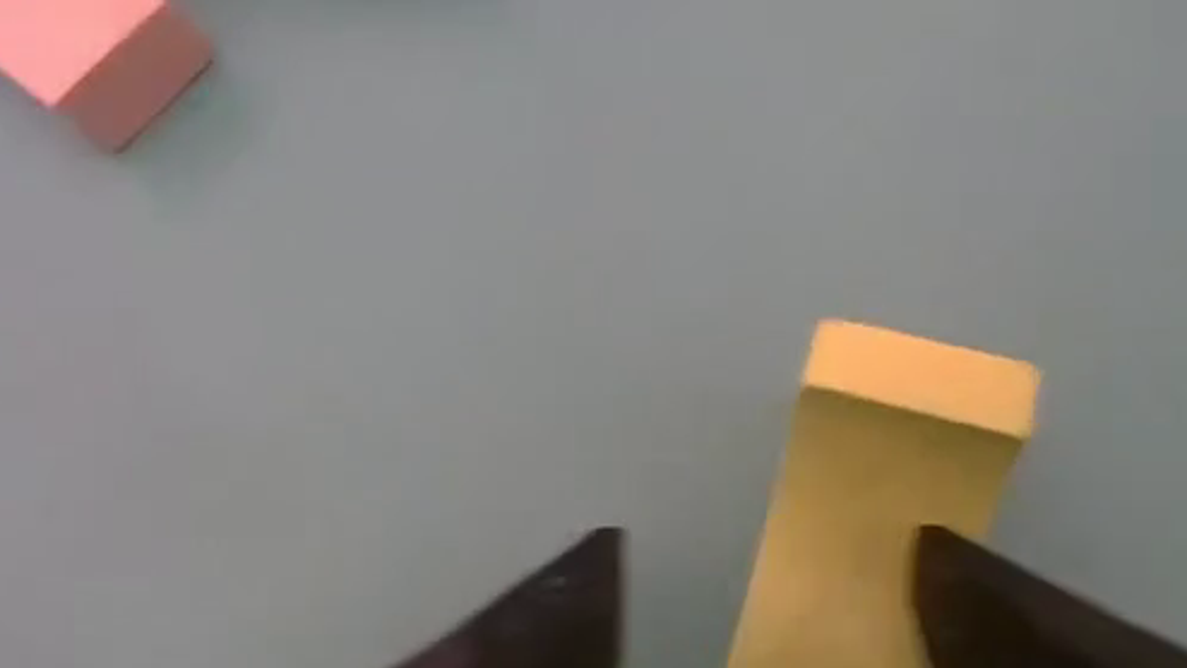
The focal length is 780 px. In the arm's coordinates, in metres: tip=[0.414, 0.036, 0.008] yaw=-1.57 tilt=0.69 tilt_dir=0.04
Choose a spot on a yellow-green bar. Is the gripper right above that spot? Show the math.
Yellow-green bar: pixel (868, 599)
Going straight down, the gripper lands at: (767, 575)
Offset right in the picture: about 0.012 m
Offset up in the picture: about -0.004 m
Picture right, in the arm's axes = (cos(yaw), sin(yaw)) = (cos(-1.57), sin(-1.57)) = (0.001, -1.000)
Picture up, in the arm's axes = (-sin(yaw), cos(yaw)) = (1.000, 0.001)
Move = offset right * picture right + offset up * picture up = 0.012 * (0.001, -1.000) + (-0.004) * (1.000, 0.001) = (-0.004, -0.012) m
Goal = tip + move = (0.414, 0.036) + (-0.004, -0.012) = (0.410, 0.024) m
Distance to move = sqrt((-0.004)^2 + (-0.012)^2) = 0.013 m
Lined up (within 0.02 m)? 0.013 < 0.02, so yes
